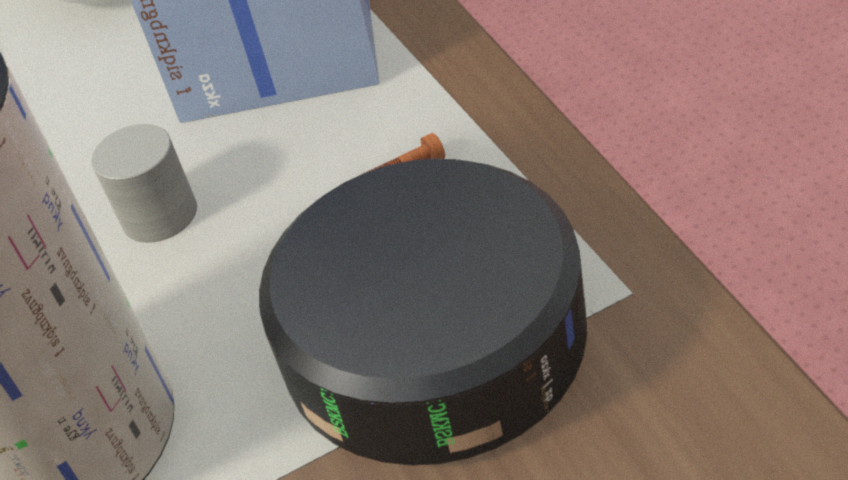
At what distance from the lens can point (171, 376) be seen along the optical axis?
1.136 ft

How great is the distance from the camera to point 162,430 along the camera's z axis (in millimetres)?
322

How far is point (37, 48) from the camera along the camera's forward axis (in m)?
0.475

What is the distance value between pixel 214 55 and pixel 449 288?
0.148m

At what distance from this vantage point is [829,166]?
4.713ft

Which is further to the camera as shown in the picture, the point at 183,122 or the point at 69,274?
the point at 183,122

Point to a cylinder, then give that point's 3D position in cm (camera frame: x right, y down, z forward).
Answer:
(144, 182), at (-8.5, -1.8, 36.9)

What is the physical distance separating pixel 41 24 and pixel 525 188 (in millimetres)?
253

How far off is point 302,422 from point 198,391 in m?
0.034

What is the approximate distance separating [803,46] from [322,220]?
4.572 ft

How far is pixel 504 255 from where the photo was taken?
310 mm

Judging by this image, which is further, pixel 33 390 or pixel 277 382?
pixel 277 382

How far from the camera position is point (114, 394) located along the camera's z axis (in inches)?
11.73

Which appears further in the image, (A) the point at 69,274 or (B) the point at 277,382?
(B) the point at 277,382

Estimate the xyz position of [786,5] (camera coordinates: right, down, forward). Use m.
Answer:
(0.497, -0.321, 1.661)

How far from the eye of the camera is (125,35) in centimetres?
47.2

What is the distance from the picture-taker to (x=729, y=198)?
142.7 centimetres

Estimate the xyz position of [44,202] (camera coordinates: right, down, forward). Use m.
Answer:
(-0.083, -0.008, 0.264)
